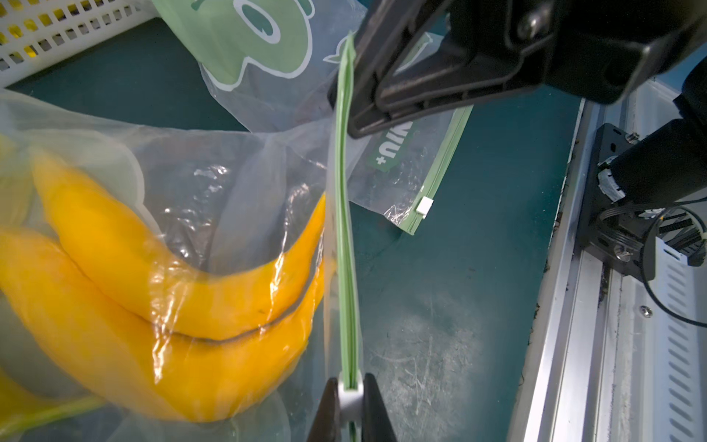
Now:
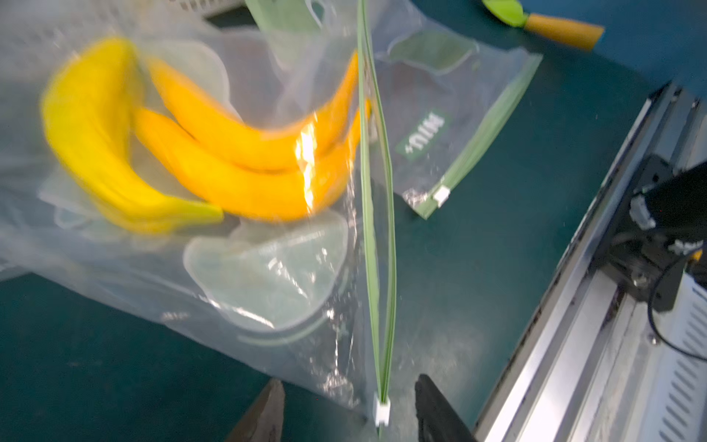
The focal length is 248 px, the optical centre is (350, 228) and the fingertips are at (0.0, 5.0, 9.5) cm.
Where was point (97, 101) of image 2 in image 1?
out of view
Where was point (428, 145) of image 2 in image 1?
[400, 152]
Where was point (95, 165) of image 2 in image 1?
out of view
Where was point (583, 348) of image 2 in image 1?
[586, 336]
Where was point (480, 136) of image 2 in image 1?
[452, 135]
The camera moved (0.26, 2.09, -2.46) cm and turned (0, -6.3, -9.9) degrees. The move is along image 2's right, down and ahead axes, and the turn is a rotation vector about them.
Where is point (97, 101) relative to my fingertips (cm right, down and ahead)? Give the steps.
Same point in image 1: out of view, so can't triangulate
Depth ≈ 15.2 cm
Right of the camera ≈ -15.6 cm
Down from the camera ≈ -7.4 cm
From the fingertips = (right, down, depth) - fingertips = (-15.6, -7.4, 15.2) - (0.0, 5.0, 9.5) = (-15.6, -12.4, 5.7) cm
Would closing now pinch that exact spot? no
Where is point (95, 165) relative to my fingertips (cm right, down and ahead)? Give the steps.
Same point in image 1: out of view, so can't triangulate
Depth ≈ 13.8 cm
Right of the camera ≈ -14.2 cm
Down from the camera ≈ -3.3 cm
From the fingertips = (right, down, depth) - fingertips = (-14.2, -3.3, 13.8) - (0.0, 5.0, 9.5) = (-14.2, -8.3, 4.3) cm
Would closing now pinch that exact spot? no
